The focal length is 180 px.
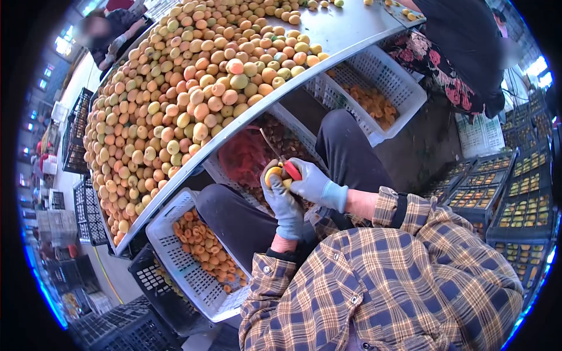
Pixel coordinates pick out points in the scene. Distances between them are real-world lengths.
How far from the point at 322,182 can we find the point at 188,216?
0.751 meters

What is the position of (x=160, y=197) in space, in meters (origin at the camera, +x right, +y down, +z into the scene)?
(-0.376, 0.078, 0.412)

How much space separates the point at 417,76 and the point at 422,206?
856mm

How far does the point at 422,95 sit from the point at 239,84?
74.8cm

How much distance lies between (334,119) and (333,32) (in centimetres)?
39.8

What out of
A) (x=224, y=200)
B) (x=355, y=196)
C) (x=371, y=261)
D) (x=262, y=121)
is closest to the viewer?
(x=371, y=261)

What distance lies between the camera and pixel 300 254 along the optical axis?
1.228 feet

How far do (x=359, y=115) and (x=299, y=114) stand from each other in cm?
36.0

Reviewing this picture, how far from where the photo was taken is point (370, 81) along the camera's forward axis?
2.758 feet

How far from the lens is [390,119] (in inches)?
31.54

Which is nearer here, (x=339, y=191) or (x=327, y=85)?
(x=339, y=191)

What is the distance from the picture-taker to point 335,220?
40.5 cm

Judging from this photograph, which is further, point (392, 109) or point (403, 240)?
point (392, 109)

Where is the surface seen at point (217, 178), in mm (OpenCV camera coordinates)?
(-266, 31, 606)

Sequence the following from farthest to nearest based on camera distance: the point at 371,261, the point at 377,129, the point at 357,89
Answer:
the point at 357,89 → the point at 377,129 → the point at 371,261

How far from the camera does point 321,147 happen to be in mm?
470

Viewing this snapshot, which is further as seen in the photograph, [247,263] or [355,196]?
[247,263]

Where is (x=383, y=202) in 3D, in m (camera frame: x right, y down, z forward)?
(0.168, 0.060, 0.293)

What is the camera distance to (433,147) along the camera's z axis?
821 millimetres

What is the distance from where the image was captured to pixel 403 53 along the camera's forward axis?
1.802 ft

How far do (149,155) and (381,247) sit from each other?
2.011 feet

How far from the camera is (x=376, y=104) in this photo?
795 millimetres

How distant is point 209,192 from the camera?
0.398m
